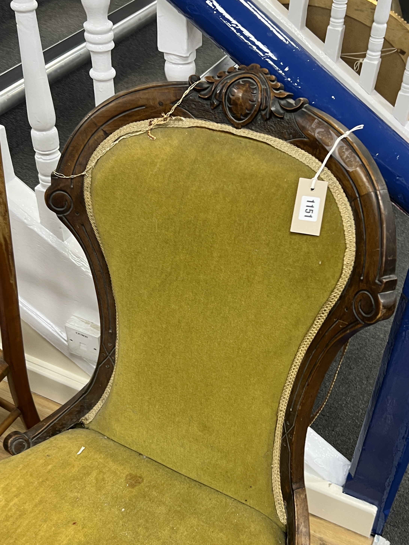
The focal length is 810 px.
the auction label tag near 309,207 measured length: 0.06 m
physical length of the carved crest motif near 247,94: 0.13 m
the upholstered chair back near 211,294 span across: 0.27 m
